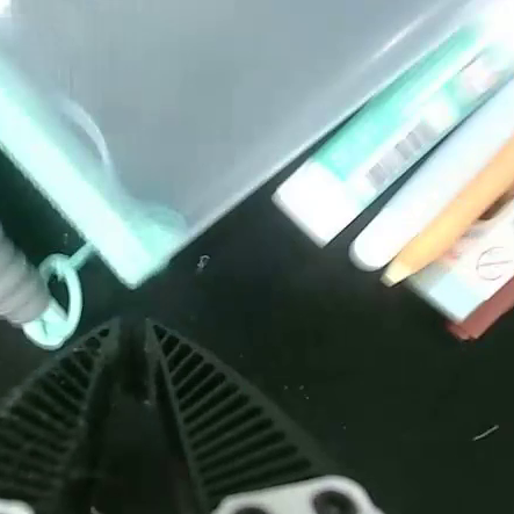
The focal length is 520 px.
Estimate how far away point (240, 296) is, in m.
0.164
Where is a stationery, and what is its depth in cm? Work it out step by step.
Location: (440, 187)
Opposite edges: (434, 151), (467, 182)
Span in the image = sqrt((467 - 434)**2 + (182 - 151)**2) = 45 px
Real span ~ 1.2 cm
Distance from the camera = focal length * real span / span in the image = 520 * 1.2 / 45 = 13.9 cm
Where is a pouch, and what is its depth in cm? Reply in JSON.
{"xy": [248, 100], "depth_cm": 15.1}
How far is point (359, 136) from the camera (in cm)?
14.1
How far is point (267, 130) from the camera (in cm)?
15.3
